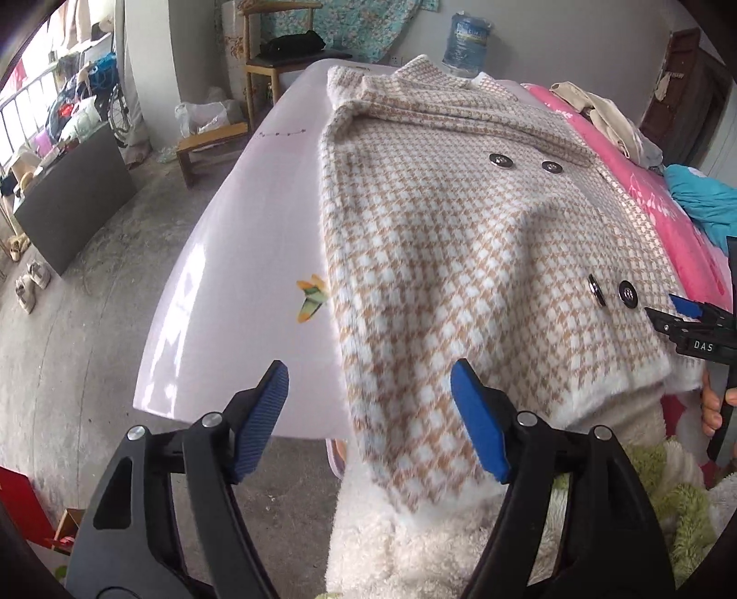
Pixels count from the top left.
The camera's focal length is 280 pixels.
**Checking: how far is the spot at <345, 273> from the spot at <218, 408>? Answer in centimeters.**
Approx. 10.5 centimeters

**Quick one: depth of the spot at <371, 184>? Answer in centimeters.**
Approx. 20.7 centimeters

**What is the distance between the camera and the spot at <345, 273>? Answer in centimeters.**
Approx. 16.0 centimeters

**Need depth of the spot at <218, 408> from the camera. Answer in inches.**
Approx. 5.0 inches

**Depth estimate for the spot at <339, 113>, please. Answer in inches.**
Approx. 9.9 inches

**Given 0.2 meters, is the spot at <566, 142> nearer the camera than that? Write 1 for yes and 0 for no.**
0

